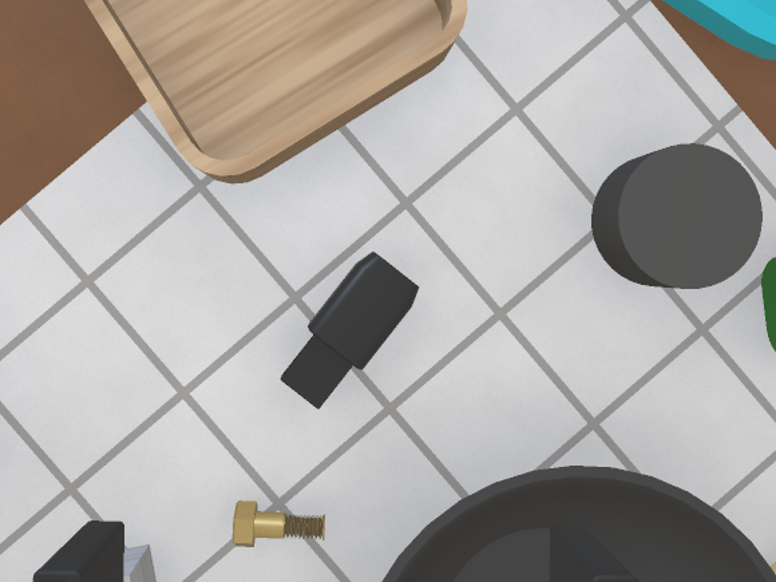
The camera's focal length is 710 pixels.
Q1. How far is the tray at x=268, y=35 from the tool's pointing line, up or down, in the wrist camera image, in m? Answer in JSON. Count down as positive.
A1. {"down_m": -0.136}

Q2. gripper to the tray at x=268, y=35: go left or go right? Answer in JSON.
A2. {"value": "left"}

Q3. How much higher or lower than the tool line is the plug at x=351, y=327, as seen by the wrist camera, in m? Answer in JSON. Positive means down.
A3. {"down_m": -0.044}

